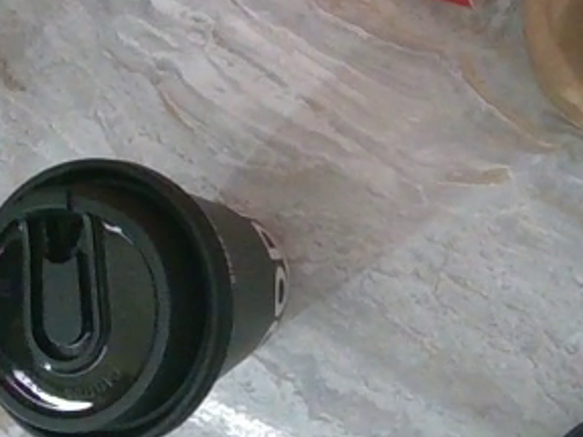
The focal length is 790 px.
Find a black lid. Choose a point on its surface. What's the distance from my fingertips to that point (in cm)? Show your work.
Where the fingertips would meet: pixel (270, 435), depth ≈ 9.3 cm
Black lid: pixel (90, 282), depth ≈ 22.6 cm
Forward = object depth - fingertip depth = 22.6 - 9.3 = 13.3 cm
Right of the fingertips ≈ -5.0 cm
Down from the fingertips ≈ 0.6 cm
Total distance = √(forward² + right² + down²) = √(13.3² + (-5.0)² + 0.6²) = 14.2 cm
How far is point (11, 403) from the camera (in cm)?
23.1
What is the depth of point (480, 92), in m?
0.315
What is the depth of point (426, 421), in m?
0.309
